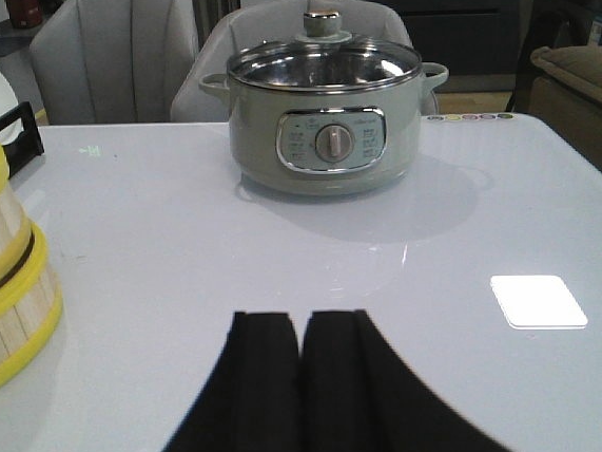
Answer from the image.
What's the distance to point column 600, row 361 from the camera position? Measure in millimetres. 397 mm
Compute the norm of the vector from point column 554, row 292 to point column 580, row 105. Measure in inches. 43.6 in
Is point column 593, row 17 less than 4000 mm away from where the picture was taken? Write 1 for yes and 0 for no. 1
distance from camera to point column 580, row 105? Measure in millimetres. 1375 mm
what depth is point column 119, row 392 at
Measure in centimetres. 38.4 cm
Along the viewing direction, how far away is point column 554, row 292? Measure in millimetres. 467 mm
